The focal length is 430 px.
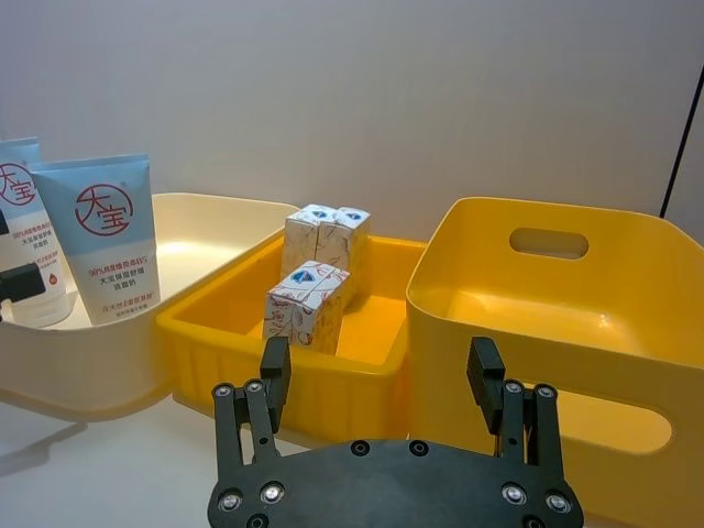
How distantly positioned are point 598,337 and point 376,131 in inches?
12.80

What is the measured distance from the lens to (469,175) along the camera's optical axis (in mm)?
478

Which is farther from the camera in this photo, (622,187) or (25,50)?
(25,50)

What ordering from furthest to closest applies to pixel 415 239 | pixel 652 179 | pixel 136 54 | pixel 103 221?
pixel 136 54 > pixel 415 239 > pixel 652 179 > pixel 103 221

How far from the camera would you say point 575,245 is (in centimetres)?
46.3

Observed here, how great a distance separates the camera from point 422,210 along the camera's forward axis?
512 millimetres

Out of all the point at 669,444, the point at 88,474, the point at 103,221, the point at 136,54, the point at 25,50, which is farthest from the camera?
the point at 25,50

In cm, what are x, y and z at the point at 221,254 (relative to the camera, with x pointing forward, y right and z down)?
(60.3, -18.4, -1.3)

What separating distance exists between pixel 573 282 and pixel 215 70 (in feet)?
1.634

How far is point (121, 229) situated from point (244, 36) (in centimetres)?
31.5

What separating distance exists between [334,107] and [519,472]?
46.6 cm

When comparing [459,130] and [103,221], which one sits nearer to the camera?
[103,221]

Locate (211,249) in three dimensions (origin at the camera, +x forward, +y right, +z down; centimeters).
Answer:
(61.3, -20.2, -2.1)

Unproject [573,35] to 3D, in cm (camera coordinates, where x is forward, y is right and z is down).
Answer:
(39.8, 20.4, -21.3)

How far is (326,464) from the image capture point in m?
0.115

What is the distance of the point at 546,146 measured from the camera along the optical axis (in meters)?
0.441

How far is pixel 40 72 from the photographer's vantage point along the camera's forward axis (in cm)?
64.2

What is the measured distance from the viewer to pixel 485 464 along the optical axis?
0.112 m

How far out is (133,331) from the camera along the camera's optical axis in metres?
0.297

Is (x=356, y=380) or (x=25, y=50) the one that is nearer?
(x=356, y=380)

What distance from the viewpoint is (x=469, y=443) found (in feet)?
0.822

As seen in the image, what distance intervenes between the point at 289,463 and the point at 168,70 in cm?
59.1

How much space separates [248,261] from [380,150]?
8.16 inches
